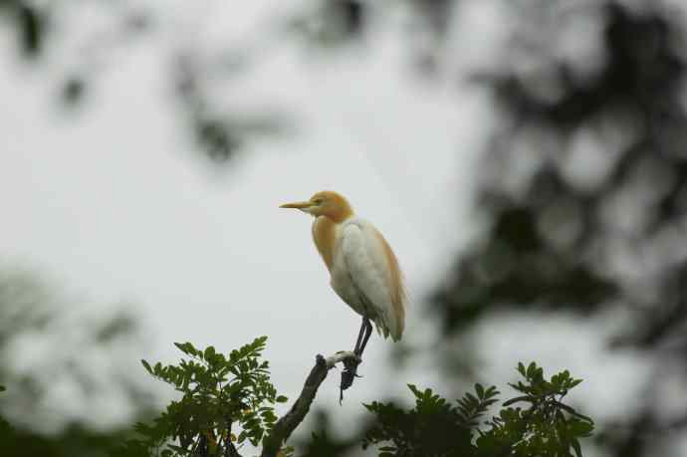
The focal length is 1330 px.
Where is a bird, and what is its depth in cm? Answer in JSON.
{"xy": [357, 266], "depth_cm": 255.1}
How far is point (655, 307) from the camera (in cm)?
136.9
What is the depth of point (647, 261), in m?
1.373
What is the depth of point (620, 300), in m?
1.355
